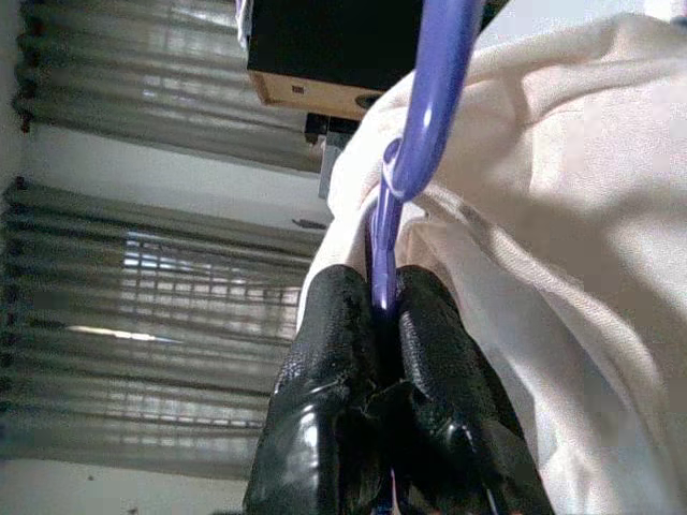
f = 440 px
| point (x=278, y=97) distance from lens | 92.7 cm. |
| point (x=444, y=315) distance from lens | 7.2 cm. |
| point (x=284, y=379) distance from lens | 6.5 cm. |
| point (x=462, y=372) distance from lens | 6.3 cm. |
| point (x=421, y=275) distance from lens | 8.3 cm. |
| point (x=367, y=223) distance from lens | 9.7 cm. |
